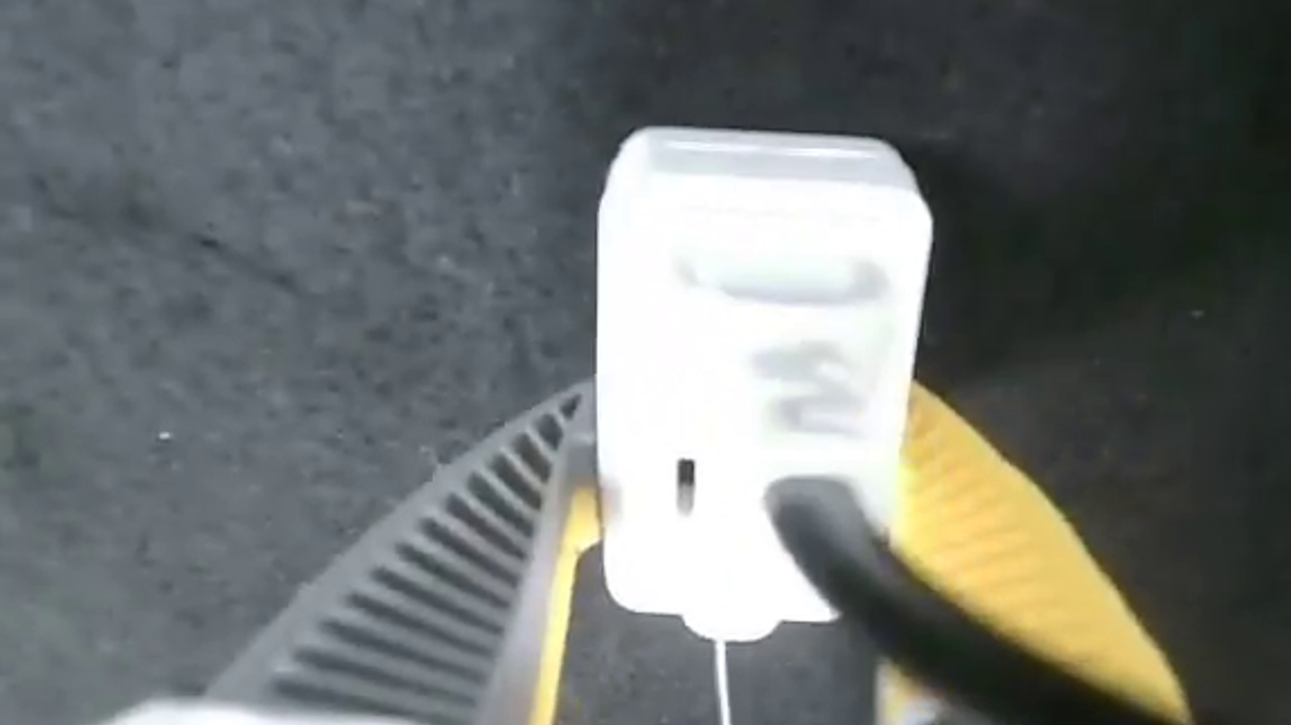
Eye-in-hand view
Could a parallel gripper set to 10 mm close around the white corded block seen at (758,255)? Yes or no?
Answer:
no
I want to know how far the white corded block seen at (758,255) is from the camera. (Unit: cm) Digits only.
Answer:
9.1
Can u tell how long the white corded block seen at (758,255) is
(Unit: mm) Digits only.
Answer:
56
